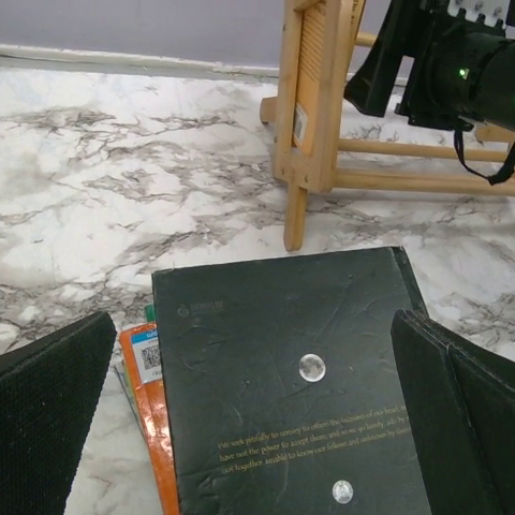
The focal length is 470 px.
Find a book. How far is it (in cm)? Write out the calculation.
Location: (138, 338)
Opposite edges: (137, 326), (156, 485)
Size in the image = √((156 - 137)² + (485 - 326)²) = 160 px
True size ≈ 8.4 cm
Distance from the camera = focal length × true size / size in the image = 470 × 8.4 / 160 = 24.7 cm
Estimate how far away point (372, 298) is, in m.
0.262
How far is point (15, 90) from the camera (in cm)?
51.1
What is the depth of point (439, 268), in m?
0.557
